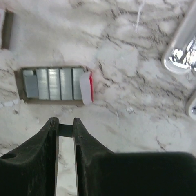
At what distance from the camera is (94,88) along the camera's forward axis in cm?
19.7

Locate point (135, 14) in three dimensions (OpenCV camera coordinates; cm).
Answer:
(3.4, -7.8, 17.2)

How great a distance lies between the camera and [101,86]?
19.6cm

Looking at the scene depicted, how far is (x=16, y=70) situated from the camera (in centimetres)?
18.2

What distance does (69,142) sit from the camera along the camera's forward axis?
0.221m

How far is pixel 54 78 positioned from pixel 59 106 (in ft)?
0.115

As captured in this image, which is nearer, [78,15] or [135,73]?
[78,15]

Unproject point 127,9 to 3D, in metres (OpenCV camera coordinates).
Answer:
(0.027, -0.083, 0.170)

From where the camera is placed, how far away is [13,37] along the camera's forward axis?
0.577 feet

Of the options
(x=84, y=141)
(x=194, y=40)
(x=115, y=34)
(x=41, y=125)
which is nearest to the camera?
(x=84, y=141)

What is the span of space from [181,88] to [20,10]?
7.18 inches

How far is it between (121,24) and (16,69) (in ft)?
0.397

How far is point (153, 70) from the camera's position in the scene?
0.191 meters

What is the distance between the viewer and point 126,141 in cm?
22.1

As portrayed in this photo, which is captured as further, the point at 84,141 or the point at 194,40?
the point at 194,40

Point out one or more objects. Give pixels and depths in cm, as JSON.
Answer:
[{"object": "staples", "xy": [54, 84], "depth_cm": 19.0}]

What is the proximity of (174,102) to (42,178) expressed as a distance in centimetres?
17.3

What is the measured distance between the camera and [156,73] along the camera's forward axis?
0.629 feet
